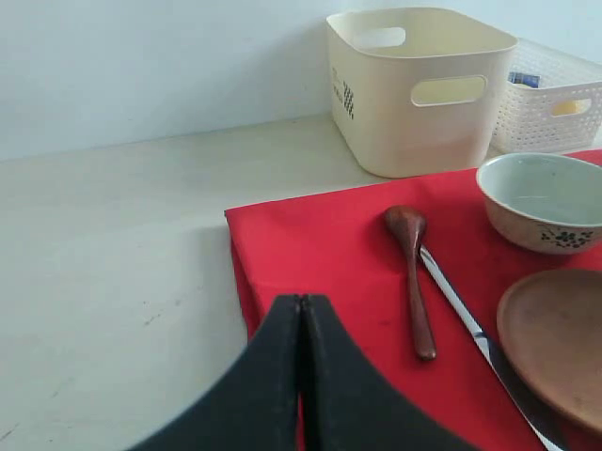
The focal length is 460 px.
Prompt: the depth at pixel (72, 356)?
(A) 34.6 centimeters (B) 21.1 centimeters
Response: A

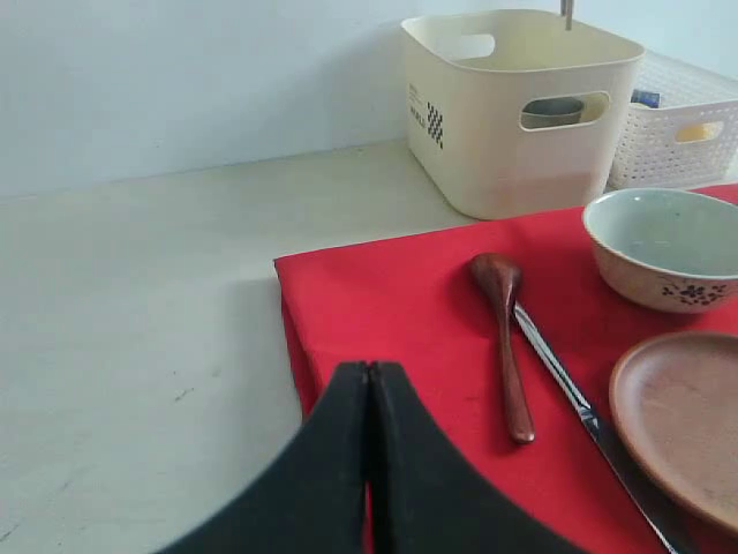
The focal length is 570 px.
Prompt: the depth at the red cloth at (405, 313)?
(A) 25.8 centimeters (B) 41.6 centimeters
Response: B

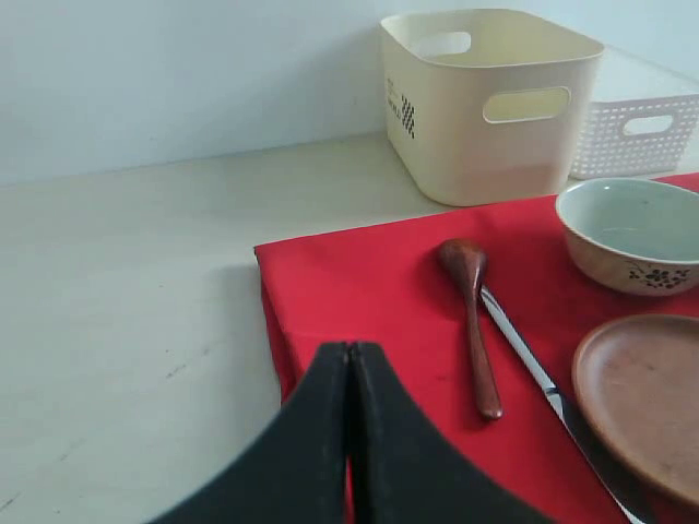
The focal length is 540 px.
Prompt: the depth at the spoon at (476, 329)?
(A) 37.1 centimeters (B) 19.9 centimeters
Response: A

